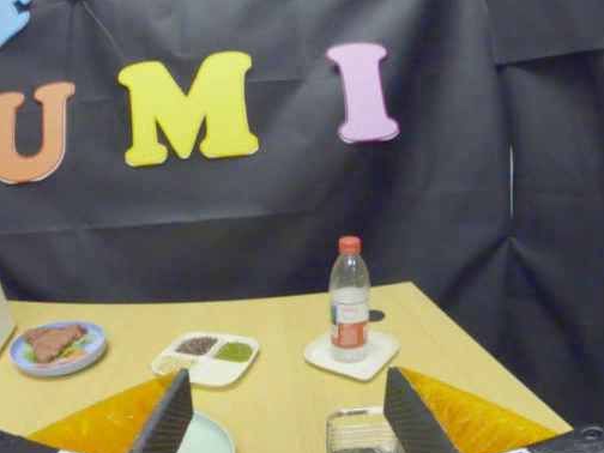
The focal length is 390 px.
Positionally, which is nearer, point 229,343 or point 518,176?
point 229,343

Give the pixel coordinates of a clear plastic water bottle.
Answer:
[348, 299]

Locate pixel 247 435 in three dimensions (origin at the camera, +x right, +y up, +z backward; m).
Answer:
(-0.066, -0.299, -0.409)

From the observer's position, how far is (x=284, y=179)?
980mm

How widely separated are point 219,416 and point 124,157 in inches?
29.94

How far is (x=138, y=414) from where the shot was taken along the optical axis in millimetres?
102

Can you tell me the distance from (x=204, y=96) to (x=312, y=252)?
0.548m

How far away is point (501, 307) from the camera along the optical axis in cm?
105.5

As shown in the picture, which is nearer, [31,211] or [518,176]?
[31,211]

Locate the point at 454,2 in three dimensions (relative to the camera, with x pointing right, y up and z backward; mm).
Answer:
(460, 754, -894)

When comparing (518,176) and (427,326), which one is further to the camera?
(518,176)

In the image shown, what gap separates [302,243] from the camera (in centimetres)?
102.2

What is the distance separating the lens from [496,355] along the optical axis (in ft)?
3.520

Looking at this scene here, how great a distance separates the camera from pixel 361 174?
1003 mm

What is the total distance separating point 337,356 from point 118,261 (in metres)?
0.670

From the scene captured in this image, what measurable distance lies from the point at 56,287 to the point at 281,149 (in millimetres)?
764

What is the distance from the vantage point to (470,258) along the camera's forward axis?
1028 mm

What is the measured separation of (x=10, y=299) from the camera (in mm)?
876
